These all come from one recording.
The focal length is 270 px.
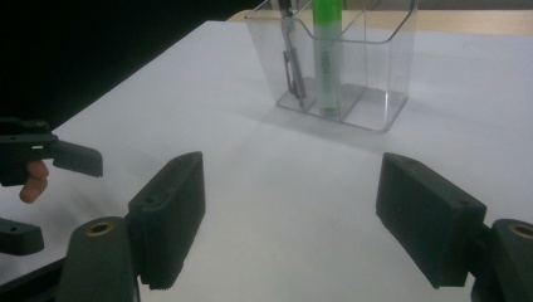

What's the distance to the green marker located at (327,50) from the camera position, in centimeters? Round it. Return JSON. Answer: {"answer_cm": 21}
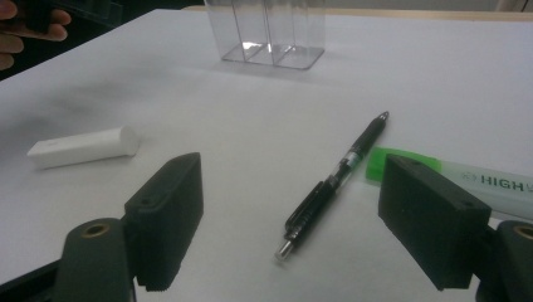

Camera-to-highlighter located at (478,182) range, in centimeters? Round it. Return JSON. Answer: {"answer_cm": 16}
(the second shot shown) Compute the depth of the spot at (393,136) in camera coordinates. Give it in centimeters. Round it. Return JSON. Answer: {"answer_cm": 21}
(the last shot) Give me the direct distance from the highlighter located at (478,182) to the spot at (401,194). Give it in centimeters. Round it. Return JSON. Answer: {"answer_cm": 11}
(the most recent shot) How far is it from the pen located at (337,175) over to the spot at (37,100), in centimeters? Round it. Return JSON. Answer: {"answer_cm": 40}
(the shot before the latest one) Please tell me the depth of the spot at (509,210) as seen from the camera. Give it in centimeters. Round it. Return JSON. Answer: {"answer_cm": 17}
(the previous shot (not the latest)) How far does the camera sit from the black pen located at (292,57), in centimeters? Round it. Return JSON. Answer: {"answer_cm": 24}
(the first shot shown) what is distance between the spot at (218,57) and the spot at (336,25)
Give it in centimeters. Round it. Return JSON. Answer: {"answer_cm": 25}
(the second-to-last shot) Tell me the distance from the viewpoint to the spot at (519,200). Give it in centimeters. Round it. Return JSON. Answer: {"answer_cm": 17}
